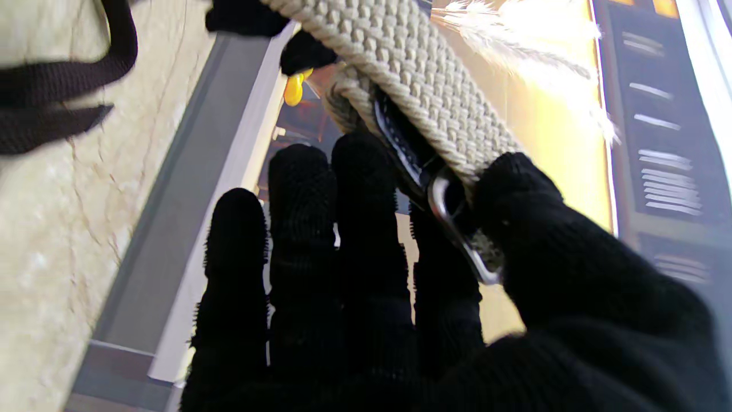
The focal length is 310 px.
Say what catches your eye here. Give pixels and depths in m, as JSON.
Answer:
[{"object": "metal buckle", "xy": [457, 229], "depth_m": 0.098}]

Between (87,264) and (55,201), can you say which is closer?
(55,201)

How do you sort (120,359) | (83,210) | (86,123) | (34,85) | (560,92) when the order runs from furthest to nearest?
(560,92)
(120,359)
(83,210)
(86,123)
(34,85)

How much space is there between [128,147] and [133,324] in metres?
0.210

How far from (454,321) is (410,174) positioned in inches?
2.03

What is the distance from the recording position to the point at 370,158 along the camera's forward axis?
0.302ft

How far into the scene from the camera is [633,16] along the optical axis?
604mm

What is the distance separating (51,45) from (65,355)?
310mm

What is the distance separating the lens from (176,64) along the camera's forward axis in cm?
41.9

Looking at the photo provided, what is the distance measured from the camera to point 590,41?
57.7 cm

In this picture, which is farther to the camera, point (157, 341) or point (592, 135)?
point (592, 135)

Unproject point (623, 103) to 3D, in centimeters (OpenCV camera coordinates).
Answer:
(44.7, -17.7, 53.6)

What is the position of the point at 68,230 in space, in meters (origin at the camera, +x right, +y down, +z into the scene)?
(-0.291, 0.024, 0.302)

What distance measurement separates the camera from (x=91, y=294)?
1.159 feet

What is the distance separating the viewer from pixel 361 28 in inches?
3.19

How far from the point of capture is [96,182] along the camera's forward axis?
1.067 feet

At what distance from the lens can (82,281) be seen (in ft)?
1.099

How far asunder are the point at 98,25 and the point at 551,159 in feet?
1.936
